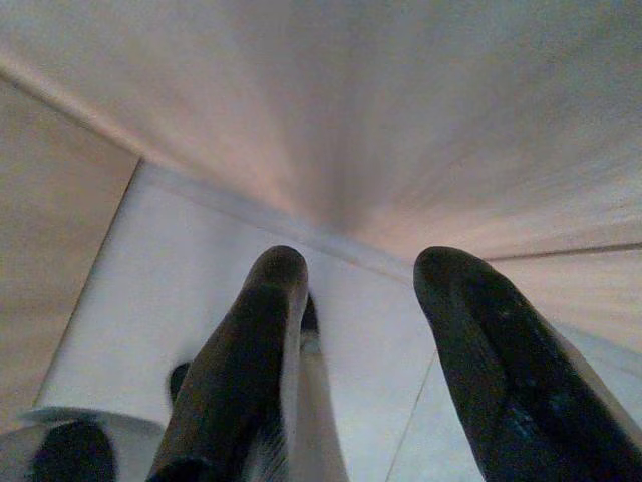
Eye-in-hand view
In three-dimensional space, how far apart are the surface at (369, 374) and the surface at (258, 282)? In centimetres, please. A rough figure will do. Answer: About 59 cm, straight-line.
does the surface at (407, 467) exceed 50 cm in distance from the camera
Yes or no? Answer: Yes.
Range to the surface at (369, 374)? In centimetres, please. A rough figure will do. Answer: 62 cm from the camera.
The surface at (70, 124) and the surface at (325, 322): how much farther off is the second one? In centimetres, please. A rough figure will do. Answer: Roughly 16 cm.
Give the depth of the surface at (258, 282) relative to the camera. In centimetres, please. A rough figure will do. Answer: 8 cm or so.
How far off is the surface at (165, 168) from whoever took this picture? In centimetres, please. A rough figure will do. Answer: The surface at (165, 168) sits about 64 cm away.
